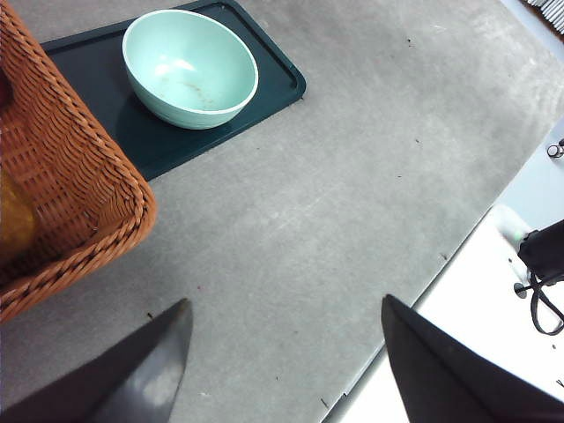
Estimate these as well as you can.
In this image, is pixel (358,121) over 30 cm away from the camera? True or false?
True

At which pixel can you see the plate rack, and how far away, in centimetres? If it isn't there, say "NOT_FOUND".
NOT_FOUND

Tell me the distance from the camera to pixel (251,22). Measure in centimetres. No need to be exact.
Maybe 50 cm.

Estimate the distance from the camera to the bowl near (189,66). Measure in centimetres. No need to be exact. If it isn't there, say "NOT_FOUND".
Roughly 42 cm.

